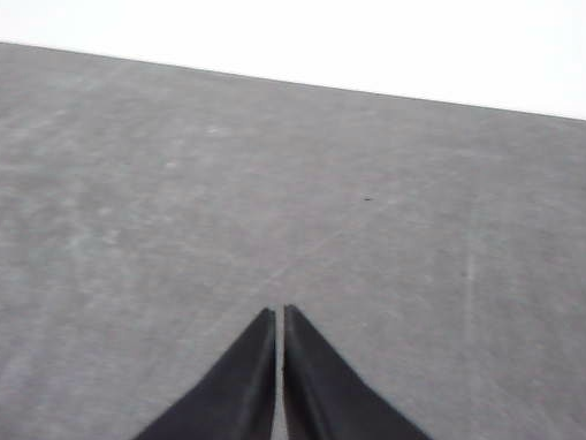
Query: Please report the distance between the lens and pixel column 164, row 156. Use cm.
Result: ~50.2cm.
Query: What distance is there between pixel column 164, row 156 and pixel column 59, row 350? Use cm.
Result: ~24.6cm.
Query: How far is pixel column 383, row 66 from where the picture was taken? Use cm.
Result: ~69.4cm.
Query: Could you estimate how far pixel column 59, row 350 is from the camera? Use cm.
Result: ~29.7cm.
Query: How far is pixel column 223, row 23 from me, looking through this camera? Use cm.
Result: ~69.0cm.
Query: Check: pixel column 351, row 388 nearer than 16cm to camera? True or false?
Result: True.
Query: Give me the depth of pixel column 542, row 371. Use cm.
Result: ~32.5cm.
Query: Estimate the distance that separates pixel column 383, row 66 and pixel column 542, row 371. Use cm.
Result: ~47.5cm.
